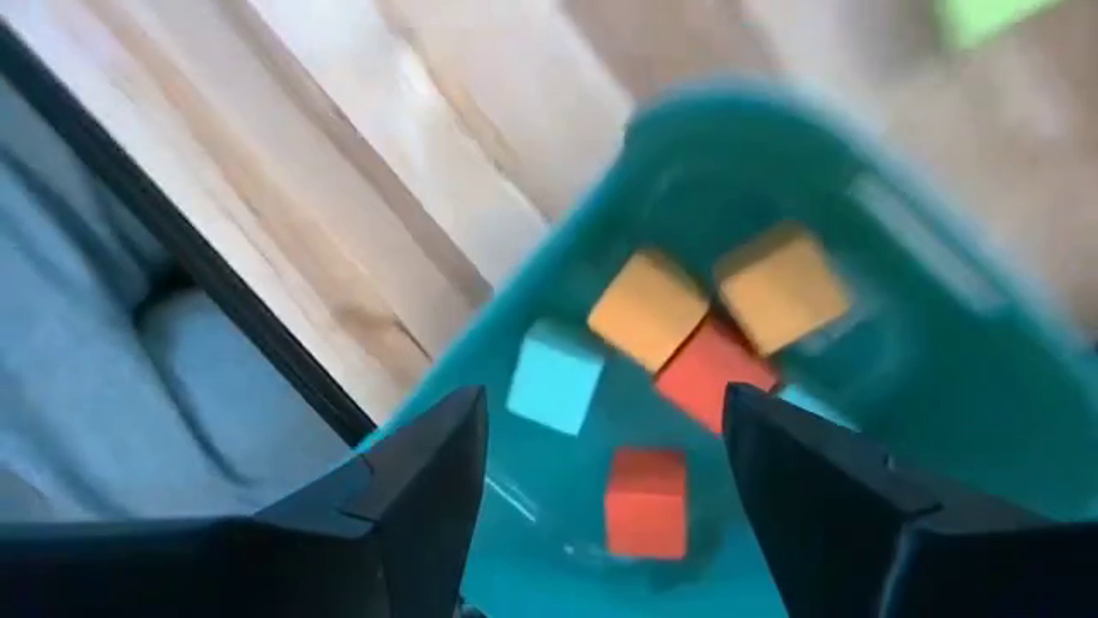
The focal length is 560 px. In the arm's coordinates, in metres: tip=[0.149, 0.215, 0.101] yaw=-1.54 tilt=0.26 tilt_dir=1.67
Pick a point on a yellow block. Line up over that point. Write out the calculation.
Yellow block: at (649, 309)
Going straight down, the gripper lands at: (653, 290)
Error right in the image ≈ 0.000 m
Error up in the image ≈ -0.007 m
Image right, in the arm's axes = (cos(yaw), sin(yaw)) = (cos(-1.54), sin(-1.54)) = (0.031, -1.000)
Image up, in the arm's axes = (-sin(yaw), cos(yaw)) = (1.000, 0.031)
Move = error right × image right + error up × image up = 0.000 × (0.031, -1.000) + (-0.007) × (1.000, 0.031) = (-0.007, 0.000) m
New position = tip + move = (0.149, 0.215) + (-0.007, 0.000) = (0.142, 0.215) m
Distance to move = √((-0.007)² + 0.000²) = 0.007 m
Lined up already (within 0.02 m)? 0.007 < 0.02, so yes
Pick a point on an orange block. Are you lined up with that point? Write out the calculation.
Orange block: at (645, 491)
Going straight down, the gripper lands at: (653, 290)
Error right in the image ≈ 0.002 m
Error up in the image ≈ -0.081 m
Image right, in the arm's axes = (cos(yaw), sin(yaw)) = (cos(-1.54), sin(-1.54)) = (0.031, -1.000)
Image up, in the arm's axes = (-sin(yaw), cos(yaw)) = (1.000, 0.031)
Move = error right × image right + error up × image up = 0.002 × (0.031, -1.000) + (-0.081) × (1.000, 0.031) = (-0.081, -0.005) m
New position = tip + move = (0.149, 0.215) + (-0.081, -0.005) = (0.068, 0.210) m
Distance to move = √((-0.081)² + (-0.005)²) = 0.081 m
Lined up (within 0.02 m)? 0.081 ≥ 0.02, so no
